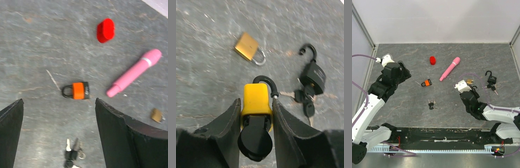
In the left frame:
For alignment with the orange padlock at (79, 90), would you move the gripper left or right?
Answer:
Right.
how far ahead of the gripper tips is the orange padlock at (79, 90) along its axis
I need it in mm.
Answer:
Approx. 151 millimetres.
